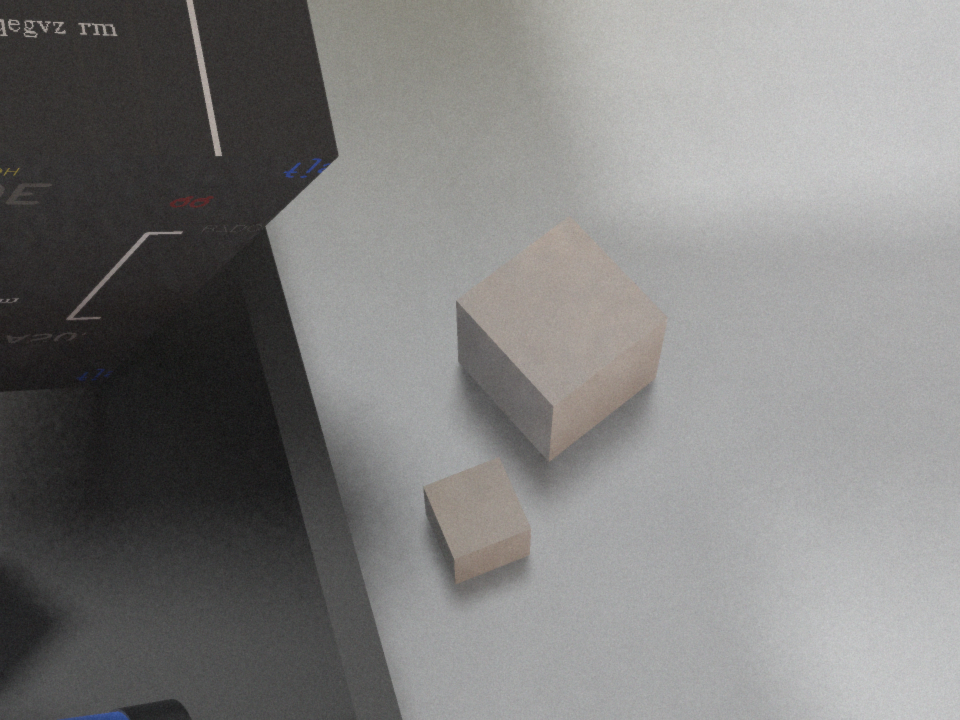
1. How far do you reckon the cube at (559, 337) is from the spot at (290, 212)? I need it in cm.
12.5 centimeters
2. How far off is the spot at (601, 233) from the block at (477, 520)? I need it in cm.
12.5 centimeters
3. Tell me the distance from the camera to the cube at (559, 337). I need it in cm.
57.3 centimeters
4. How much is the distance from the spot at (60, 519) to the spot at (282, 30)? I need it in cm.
20.6 centimeters
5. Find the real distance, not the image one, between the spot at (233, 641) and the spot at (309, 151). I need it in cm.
18.8 centimeters
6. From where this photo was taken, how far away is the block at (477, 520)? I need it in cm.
57.1 centimeters
